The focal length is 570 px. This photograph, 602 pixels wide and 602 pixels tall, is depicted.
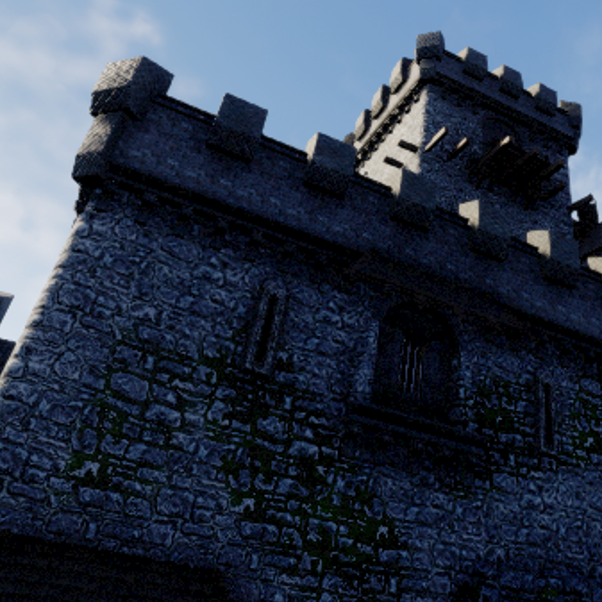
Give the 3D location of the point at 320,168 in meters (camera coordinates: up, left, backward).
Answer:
(4.05, -0.62, -16.87)

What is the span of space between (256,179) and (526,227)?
17.5 metres

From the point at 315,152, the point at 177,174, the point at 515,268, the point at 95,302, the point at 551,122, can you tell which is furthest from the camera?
the point at 551,122

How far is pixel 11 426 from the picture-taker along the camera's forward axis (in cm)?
1296

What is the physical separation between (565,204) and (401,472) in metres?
21.3

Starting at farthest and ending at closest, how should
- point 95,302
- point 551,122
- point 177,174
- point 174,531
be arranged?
point 551,122 > point 177,174 > point 95,302 > point 174,531

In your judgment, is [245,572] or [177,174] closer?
[245,572]

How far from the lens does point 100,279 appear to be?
14.5 meters

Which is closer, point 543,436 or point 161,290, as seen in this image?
point 161,290

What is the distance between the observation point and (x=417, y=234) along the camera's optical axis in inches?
706

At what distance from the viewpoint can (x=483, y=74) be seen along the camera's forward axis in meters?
30.2

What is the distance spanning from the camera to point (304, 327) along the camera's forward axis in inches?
628

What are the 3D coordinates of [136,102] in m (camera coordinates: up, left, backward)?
(5.51, 4.47, -15.64)

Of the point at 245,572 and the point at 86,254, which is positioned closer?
the point at 245,572

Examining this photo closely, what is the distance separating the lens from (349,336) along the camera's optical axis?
53.6ft

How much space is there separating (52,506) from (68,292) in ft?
15.1

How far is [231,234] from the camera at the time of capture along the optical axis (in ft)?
52.9

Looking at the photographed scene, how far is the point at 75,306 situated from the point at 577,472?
15.0 m

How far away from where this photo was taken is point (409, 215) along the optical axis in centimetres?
1764

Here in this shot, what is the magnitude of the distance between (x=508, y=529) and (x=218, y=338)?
31.0ft

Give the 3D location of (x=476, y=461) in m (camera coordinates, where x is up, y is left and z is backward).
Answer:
(-4.31, -4.85, -15.93)

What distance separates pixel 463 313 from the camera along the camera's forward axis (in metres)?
16.4

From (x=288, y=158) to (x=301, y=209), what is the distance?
179cm
